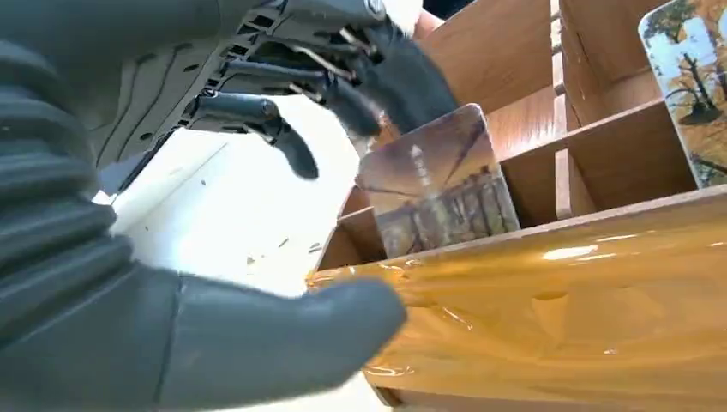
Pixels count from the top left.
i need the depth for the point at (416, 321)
It's about 12.5 centimetres away.

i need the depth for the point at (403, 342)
It's about 13.5 centimetres away.

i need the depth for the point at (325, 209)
It's about 52.3 centimetres away.

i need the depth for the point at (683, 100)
It's about 8.7 centimetres away.

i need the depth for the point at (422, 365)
It's about 13.5 centimetres away.

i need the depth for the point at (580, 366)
It's about 9.8 centimetres away.

